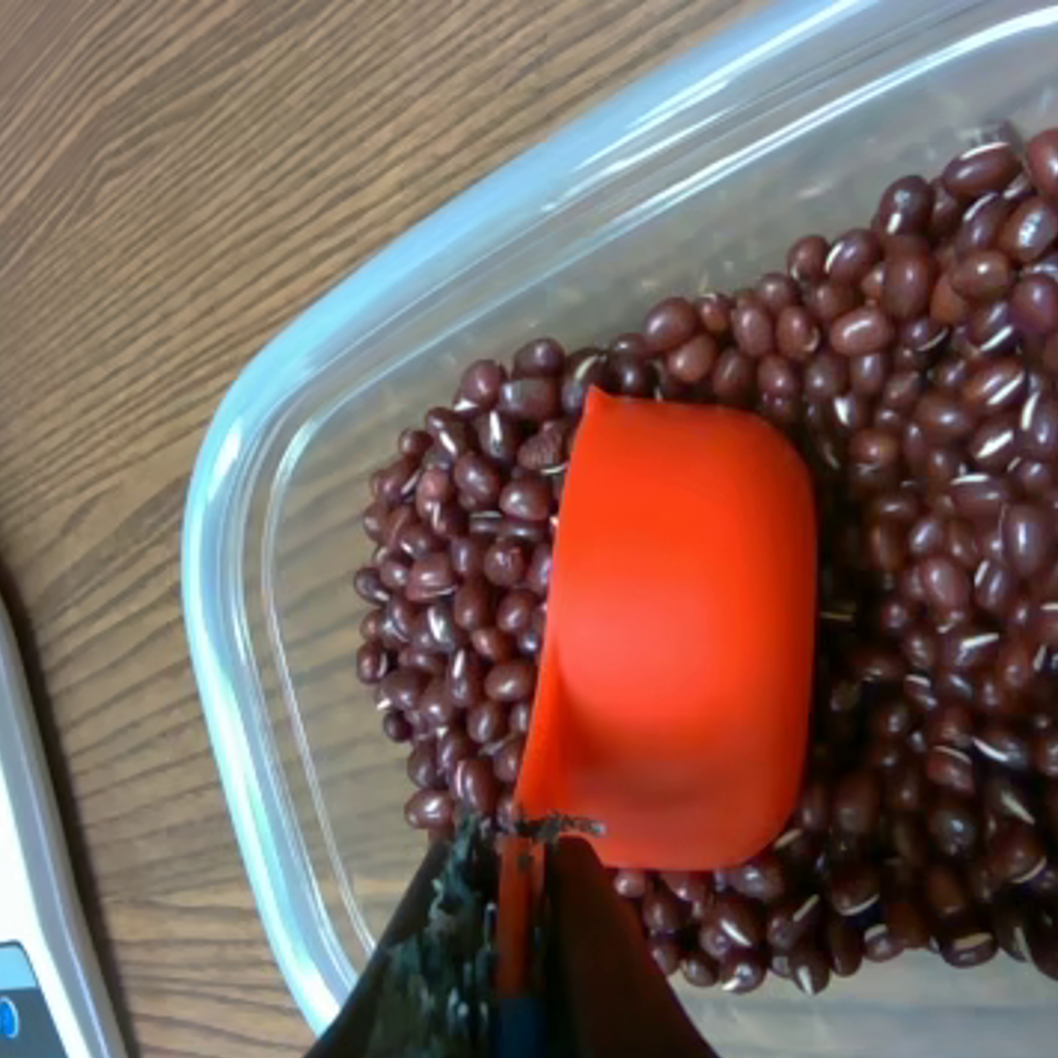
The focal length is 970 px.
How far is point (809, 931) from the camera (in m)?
0.126
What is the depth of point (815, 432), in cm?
12.6
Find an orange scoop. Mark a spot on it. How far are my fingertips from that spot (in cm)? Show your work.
Where the fingertips would meet: at (536, 885), depth: about 9.5 cm
Orange scoop: at (670, 729), depth: about 11.2 cm
Forward = object depth - fingertip depth = 11.2 - 9.5 = 1.7 cm
Right of the fingertips: about 1.5 cm
Down from the fingertips: about -1.2 cm
Distance = sqrt(forward^2 + right^2 + down^2) = sqrt(1.7^2 + 1.5^2 + (-1.2)^2) = 2.6 cm
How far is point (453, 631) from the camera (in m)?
0.145
